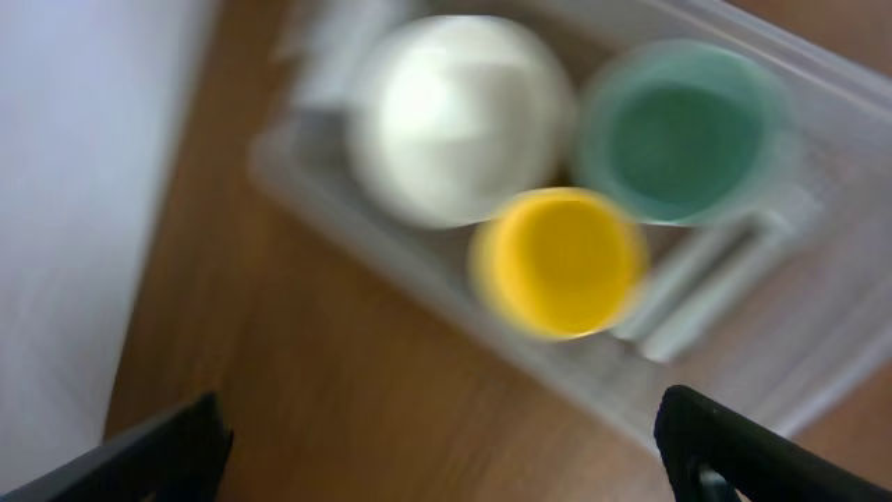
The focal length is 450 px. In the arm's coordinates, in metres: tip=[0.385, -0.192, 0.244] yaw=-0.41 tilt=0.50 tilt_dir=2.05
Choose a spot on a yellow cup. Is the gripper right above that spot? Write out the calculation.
Yellow cup: pixel (559, 253)
Going straight down, the gripper lands at: (564, 275)
Error right in the image ≈ -0.003 m
Error up in the image ≈ 0.012 m
Image right, in the arm's axes = (cos(yaw), sin(yaw)) = (cos(-0.41), sin(-0.41)) = (0.917, -0.399)
Image up, in the arm's axes = (-sin(yaw), cos(yaw)) = (0.399, 0.917)
Move = error right × image right + error up × image up = -0.003 × (0.917, -0.399) + 0.012 × (0.399, 0.917) = (0.002, 0.012) m
Target = tip + move = (0.385, -0.192) + (0.002, 0.012) = (0.387, -0.180) m
Length of the move = √(0.002² + 0.012²) = 0.012 m
Lined up (within 0.02 m)? 0.012 < 0.02, so yes
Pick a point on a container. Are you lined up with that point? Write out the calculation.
Container: pixel (800, 342)
Going straight down, the gripper lands at: (564, 275)
Error right in the image ≈ 0.135 m
Error up in the image ≈ -0.048 m
Image right, in the arm's axes = (cos(yaw), sin(yaw)) = (cos(-0.41), sin(-0.41)) = (0.917, -0.399)
Image up, in the arm's axes = (-sin(yaw), cos(yaw)) = (0.399, 0.917)
Move = error right × image right + error up × image up = 0.135 × (0.917, -0.399) + (-0.048) × (0.399, 0.917) = (0.105, -0.098) m
Target = tip + move = (0.385, -0.192) + (0.105, -0.098) = (0.490, -0.290) m
Length of the move = √(0.105² + (-0.098)²) = 0.144 m
Lined up (within 0.02 m)? 0.144 ≥ 0.02, so no
